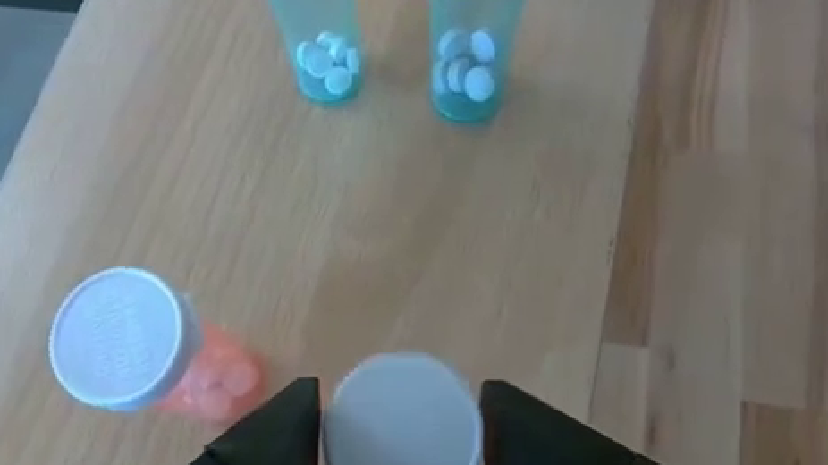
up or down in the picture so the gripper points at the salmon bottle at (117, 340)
up
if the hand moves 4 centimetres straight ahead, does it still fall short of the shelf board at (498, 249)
yes
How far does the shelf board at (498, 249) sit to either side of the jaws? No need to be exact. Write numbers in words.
right by three centimetres
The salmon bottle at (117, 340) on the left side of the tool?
yes
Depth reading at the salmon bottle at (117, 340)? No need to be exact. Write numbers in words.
eleven centimetres
